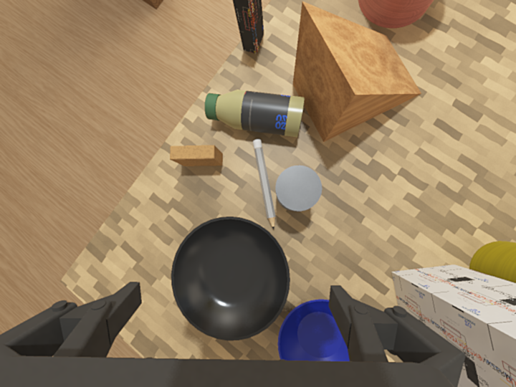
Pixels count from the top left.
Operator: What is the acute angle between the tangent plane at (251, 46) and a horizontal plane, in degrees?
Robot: 90
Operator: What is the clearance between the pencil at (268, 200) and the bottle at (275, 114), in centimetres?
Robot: 0.9
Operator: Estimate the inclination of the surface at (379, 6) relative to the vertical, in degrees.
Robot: 0
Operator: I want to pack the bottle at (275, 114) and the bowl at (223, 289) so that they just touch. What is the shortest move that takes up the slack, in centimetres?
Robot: 10.3
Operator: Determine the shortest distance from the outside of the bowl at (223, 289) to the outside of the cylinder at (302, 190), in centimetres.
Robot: 3.1
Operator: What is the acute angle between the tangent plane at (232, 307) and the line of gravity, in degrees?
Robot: 60
